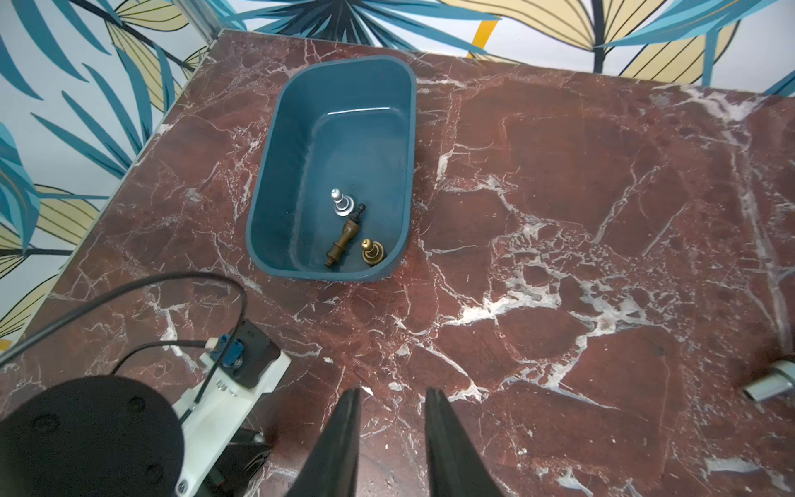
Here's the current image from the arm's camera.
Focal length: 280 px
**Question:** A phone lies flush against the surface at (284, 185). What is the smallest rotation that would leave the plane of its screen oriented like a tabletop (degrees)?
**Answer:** about 82 degrees

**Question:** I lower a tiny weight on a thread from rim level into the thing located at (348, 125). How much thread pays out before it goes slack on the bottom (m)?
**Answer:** about 0.063 m

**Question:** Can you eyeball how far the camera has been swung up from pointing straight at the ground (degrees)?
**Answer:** about 21 degrees

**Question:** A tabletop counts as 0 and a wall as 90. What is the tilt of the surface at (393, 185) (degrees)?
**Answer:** about 1 degree

